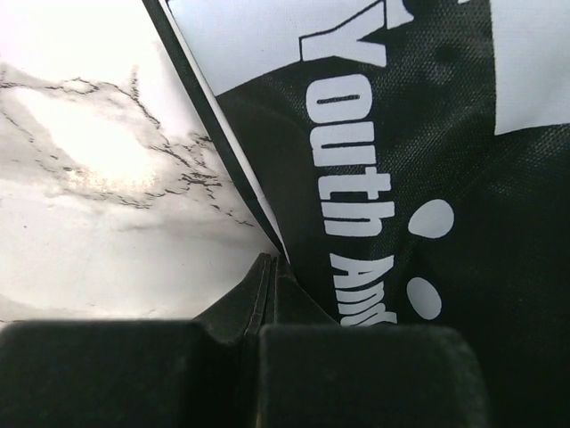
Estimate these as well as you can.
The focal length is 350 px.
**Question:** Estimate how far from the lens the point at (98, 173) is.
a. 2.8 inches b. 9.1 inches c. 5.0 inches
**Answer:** c.

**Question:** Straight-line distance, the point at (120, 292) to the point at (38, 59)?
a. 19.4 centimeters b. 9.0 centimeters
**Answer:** b.

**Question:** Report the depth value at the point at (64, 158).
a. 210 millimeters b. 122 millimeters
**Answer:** b.

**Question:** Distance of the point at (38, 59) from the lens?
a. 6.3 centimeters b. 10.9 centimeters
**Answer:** b.

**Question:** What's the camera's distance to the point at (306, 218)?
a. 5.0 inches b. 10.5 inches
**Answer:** a.

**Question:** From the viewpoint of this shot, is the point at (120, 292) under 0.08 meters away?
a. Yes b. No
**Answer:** b.

